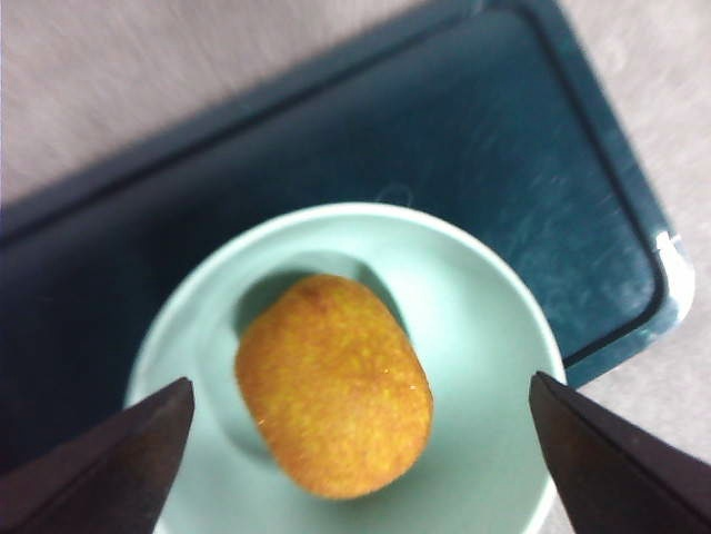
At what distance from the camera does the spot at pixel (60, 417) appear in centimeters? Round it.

19

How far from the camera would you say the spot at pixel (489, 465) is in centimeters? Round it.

17

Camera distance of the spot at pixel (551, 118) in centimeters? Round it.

21

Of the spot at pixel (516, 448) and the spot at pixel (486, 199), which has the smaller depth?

spot at pixel (516, 448)

